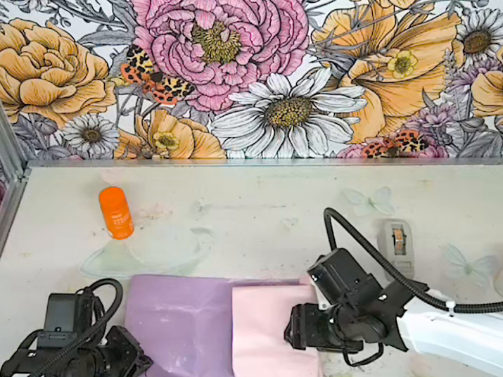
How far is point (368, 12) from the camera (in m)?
1.015
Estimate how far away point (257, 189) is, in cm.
120.8
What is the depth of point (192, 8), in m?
1.002
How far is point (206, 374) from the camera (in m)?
0.908
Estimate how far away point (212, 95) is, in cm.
114.7
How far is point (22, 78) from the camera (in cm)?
112.0
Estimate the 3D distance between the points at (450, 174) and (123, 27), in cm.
78.8
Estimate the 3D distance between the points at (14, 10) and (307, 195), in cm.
69.0
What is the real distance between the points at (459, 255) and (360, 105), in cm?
38.1
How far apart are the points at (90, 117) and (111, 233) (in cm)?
28.2
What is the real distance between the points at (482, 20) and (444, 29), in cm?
7.0
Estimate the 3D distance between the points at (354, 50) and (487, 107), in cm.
35.0
